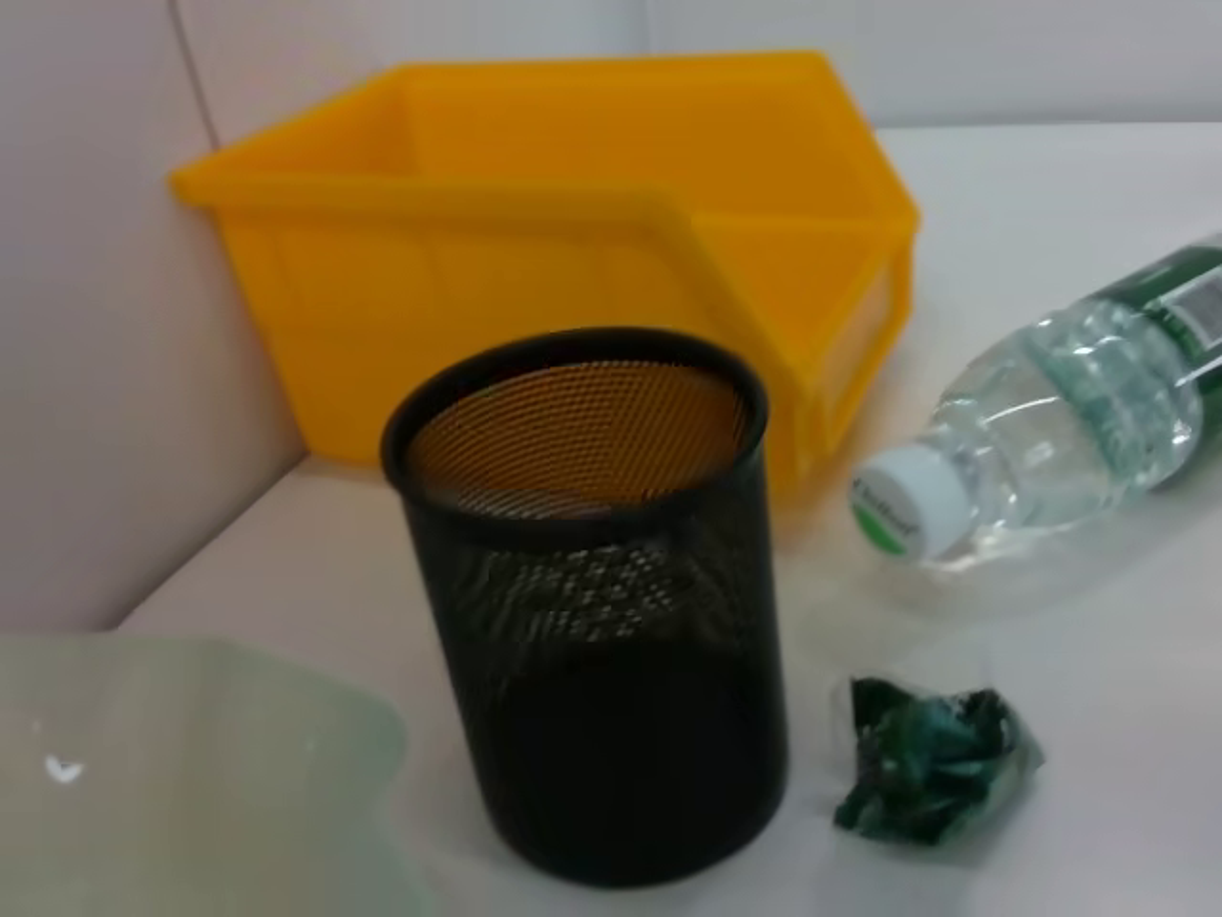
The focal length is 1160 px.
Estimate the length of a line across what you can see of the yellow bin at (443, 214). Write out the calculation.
Physical span ≈ 23.4 cm
Edges: (244, 290), (908, 269)
Apparent span = √((908 − 244)² + (290 − 269)²) = 664 px
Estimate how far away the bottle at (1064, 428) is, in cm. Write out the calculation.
Physical span ≈ 5.7 cm
Edges: (1017, 333), (1105, 509)
Apparent span = √((1105 − 1017)² + (509 − 333)²) = 197 px
Depth = focal length × physical span / apparent span = 1160 × 5.7 / 197 = 33.6 cm
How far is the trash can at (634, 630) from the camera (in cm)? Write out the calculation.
Physical span ≈ 12.8 cm
Edges: (546, 337), (705, 866)
Apparent span = √((705 − 546)² + (866 − 337)²) = 552 px
Depth = focal length × physical span / apparent span = 1160 × 12.8 / 552 = 26.9 cm
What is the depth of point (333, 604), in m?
0.38
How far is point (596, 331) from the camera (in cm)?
28.0
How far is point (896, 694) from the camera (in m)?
0.26
